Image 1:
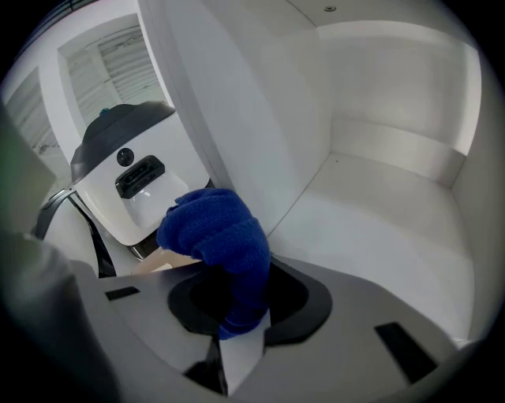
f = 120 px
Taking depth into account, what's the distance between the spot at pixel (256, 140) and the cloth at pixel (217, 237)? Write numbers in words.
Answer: seven centimetres
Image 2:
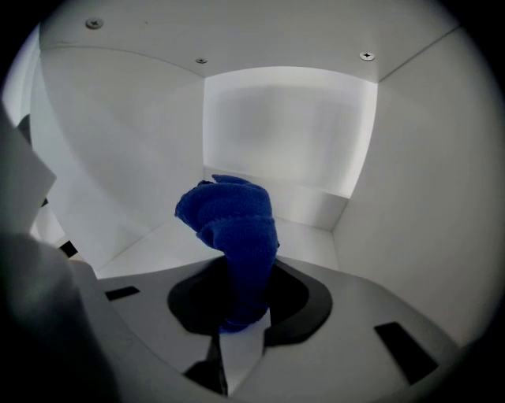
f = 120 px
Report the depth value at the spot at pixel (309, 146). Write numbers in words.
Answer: seventeen centimetres
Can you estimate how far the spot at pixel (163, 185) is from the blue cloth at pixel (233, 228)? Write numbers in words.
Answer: fourteen centimetres
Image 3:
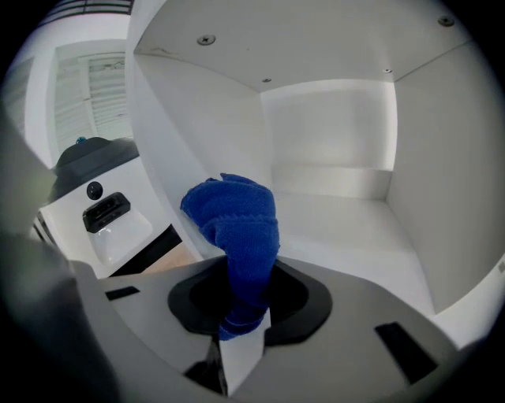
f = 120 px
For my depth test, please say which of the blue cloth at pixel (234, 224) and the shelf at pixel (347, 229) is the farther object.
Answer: the shelf
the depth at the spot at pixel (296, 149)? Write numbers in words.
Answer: twenty-four centimetres
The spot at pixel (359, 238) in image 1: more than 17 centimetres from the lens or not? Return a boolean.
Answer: false
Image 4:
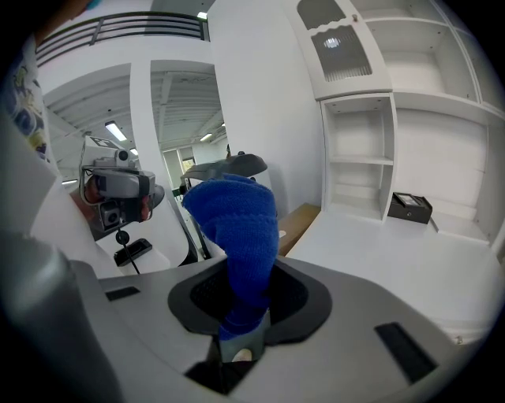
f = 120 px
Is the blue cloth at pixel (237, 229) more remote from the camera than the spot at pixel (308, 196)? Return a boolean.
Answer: false
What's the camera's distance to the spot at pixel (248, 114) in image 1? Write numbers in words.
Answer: seven centimetres
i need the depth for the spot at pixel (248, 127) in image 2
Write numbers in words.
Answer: eighteen centimetres
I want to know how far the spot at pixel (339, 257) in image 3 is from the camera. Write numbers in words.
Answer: twelve centimetres
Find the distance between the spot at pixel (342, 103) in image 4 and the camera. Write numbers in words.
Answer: thirty-two centimetres
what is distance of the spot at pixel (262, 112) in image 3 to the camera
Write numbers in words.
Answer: twenty-one centimetres
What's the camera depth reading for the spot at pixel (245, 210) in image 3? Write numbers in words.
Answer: eight centimetres
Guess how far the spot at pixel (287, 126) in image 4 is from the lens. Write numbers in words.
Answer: seventy-three centimetres
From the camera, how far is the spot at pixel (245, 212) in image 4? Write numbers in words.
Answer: eight centimetres
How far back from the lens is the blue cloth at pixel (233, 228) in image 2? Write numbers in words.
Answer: seven centimetres
